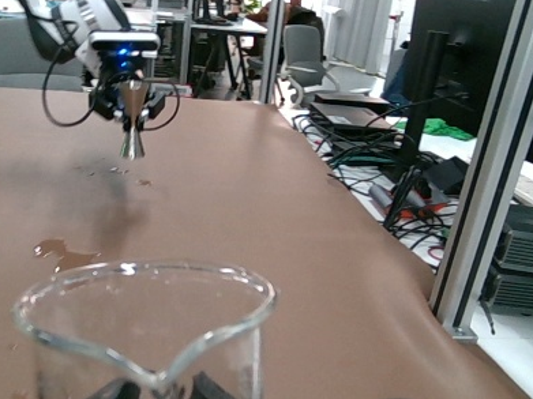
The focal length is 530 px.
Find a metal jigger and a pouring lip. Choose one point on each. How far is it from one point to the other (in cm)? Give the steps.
Metal jigger: at (135, 89), depth ≈ 86.6 cm
Pouring lip: at (150, 377), depth ≈ 10.5 cm
Gap in the image plane ≈ 22.0 cm
Depth gap = 86.6 − 10.5 = 76.1 cm
Total distance = √(gap in the image plane² + depth gap²) = √(22.0² + 76.1²) = 79.2 cm
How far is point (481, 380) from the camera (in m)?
0.574
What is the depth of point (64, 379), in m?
0.102
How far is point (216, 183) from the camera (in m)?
1.057
